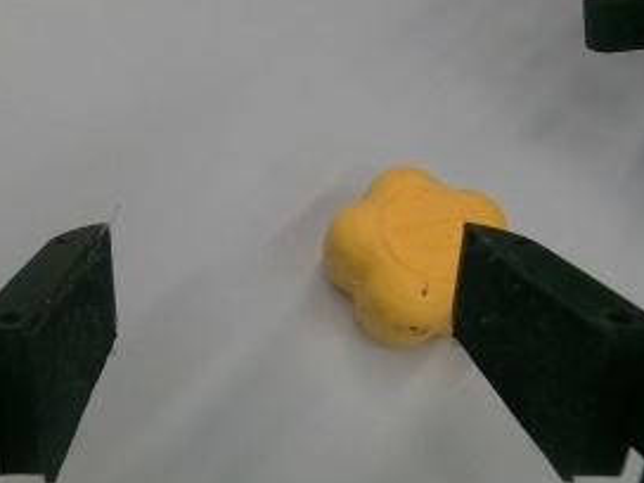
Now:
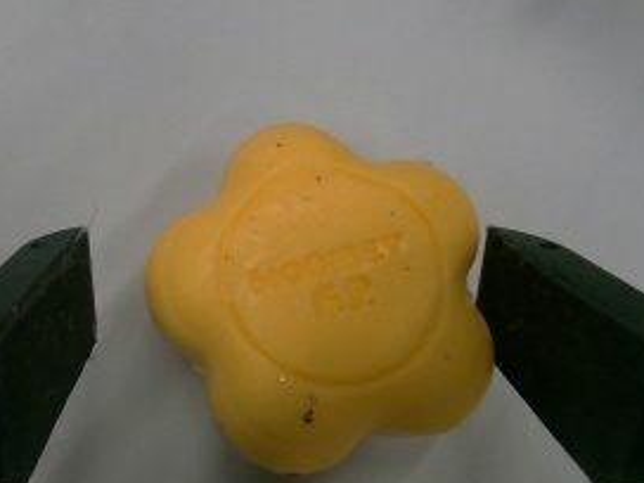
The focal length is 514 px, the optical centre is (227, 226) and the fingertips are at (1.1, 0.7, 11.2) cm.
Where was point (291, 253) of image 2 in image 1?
[413, 222]
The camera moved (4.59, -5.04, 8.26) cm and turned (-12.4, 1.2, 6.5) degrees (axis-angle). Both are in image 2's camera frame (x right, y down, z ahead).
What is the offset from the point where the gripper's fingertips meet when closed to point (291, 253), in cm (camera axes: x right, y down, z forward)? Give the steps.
Match in image 1: (413, 222)
Lens distortion: small
Corrected for the turn = (413, 222) rotated by (12.4, -1.2, -6.5) degrees = (398, 88)
Parallax in y = 88 - 253 = -165 px
Pixels from centre = 88 - 226 = -138 px
Depth = (focal length * move down - pixels from centre * move ahead) / parallax = (514 * (-5.04) - (-138) * 8.26) / (-165) = (-2590.56 - (-1139.88)) / (-165) = -1450.68 / (-165) = 8.8 cm
Right of the camera = (x - centre x) * depth / focal length = (291 - 227) * 8.8 / 514 = 1.1 cm
Down from the camera = (y - centre y) * depth / focal length = (253 - 226) * 8.8 / 514 = 0.5 cm
From the fingertips = (right, down, depth) - fingertips = (1.1, 0.5, 8.8) - (1.1, 0.7, 11.2) = (0.0, -0.2, -2.4) cm
Would the fingertips close on that exact spot? yes
